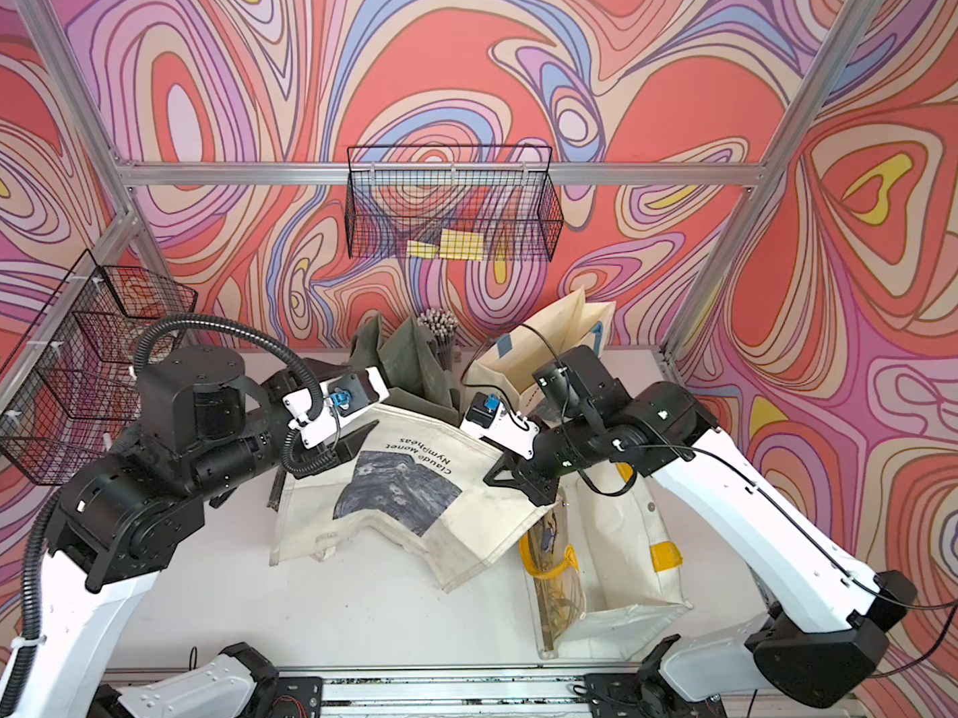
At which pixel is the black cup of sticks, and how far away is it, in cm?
(439, 324), 101.9 cm
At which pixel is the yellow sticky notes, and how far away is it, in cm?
(457, 244), 93.7 cm
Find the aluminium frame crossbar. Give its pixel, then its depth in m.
(355, 176), 0.897 m
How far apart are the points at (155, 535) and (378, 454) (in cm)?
35.8
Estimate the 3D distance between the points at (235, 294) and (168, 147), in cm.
32.9
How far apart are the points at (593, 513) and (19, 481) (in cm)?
88.1
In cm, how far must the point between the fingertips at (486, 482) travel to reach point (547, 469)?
11.7
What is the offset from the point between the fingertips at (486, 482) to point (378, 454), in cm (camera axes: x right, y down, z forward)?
-14.7, -3.8, 0.1
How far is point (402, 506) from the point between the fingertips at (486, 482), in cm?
16.5
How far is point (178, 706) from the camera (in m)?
0.514
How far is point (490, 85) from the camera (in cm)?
83.5
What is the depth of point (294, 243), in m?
1.055
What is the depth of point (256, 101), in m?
0.844
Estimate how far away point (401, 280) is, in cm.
112.9
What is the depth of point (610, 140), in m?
0.899
